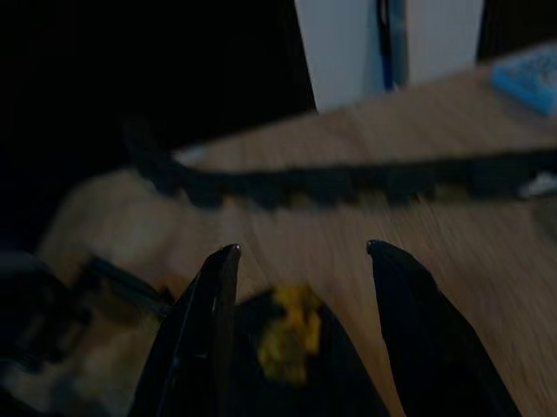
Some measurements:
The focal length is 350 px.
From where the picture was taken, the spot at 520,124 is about thirty centimetres away.
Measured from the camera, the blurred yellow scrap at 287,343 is eighteen centimetres away.
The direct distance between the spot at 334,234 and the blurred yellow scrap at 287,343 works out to ten centimetres.
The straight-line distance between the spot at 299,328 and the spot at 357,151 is nineteen centimetres.
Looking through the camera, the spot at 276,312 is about twenty centimetres away.
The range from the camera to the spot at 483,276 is twenty-one centimetres.
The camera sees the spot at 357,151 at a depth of thirty-three centimetres.
